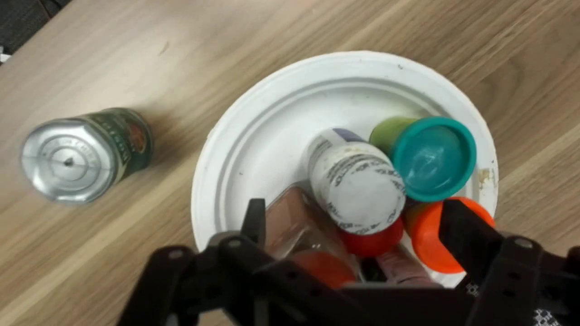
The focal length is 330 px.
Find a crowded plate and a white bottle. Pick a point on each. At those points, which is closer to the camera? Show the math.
Crowded plate: at (271, 131), depth ≈ 23.1 cm
White bottle: at (360, 192), depth ≈ 16.0 cm
Depths: 16.0 < 23.1
Answer: white bottle
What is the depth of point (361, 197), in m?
0.161
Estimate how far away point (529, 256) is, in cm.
10.7
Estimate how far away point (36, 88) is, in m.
0.215
